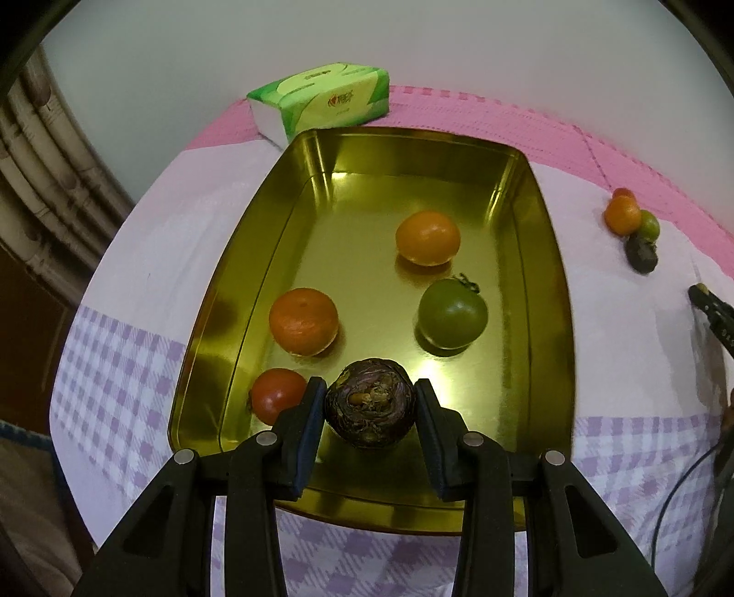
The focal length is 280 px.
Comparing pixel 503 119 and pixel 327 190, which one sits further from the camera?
pixel 503 119

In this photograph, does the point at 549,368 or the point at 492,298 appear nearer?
the point at 549,368

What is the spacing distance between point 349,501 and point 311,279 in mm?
134

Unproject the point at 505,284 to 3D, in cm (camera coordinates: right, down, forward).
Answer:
(9.0, -1.6, 16.9)

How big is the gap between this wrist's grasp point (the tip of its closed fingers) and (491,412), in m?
0.07

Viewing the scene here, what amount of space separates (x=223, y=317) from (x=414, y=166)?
0.18 metres

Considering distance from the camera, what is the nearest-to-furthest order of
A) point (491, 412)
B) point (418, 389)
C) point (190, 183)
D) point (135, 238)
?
point (418, 389) < point (491, 412) < point (135, 238) < point (190, 183)

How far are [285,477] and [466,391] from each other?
0.358 feet

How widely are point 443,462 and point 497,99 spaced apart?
439 millimetres

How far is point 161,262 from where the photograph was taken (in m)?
0.20

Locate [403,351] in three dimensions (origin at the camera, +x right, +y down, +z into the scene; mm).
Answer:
(20, 23, 156)

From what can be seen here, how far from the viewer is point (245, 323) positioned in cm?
16.3

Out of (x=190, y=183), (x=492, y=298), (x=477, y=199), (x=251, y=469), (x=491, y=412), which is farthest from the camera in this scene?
(x=190, y=183)

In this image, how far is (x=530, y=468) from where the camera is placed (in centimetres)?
6.4

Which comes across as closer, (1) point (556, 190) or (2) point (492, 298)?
(2) point (492, 298)

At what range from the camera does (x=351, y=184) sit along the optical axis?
0.22 meters

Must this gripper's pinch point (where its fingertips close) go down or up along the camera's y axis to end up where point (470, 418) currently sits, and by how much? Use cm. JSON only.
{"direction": "down", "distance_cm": 2.4}

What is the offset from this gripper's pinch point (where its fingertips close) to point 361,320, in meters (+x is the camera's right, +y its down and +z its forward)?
(-0.004, -0.028, 0.035)

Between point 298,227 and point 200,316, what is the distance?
4.20 inches

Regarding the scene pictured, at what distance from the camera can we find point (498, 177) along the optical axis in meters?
0.19

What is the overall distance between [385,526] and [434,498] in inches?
2.06

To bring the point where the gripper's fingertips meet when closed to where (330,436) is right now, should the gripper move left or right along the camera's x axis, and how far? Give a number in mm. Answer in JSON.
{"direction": "left", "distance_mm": 20}

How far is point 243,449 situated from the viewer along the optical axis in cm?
6.9

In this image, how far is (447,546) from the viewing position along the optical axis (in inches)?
4.14

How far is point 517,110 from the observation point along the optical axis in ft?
0.91

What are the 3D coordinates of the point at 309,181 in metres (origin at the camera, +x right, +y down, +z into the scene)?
(-0.049, -0.108, 0.218)

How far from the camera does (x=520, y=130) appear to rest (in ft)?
0.84
